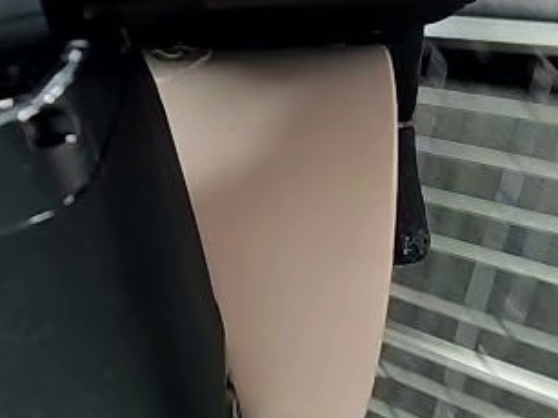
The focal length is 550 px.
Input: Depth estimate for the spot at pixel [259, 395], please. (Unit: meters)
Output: 0.088
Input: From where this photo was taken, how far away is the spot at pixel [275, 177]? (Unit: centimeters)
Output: 9.0
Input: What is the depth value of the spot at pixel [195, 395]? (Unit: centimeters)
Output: 7.2
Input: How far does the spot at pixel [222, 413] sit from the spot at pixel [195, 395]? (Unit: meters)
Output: 0.008
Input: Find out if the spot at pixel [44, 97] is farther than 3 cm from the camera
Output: yes
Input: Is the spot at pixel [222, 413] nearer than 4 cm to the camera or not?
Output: no
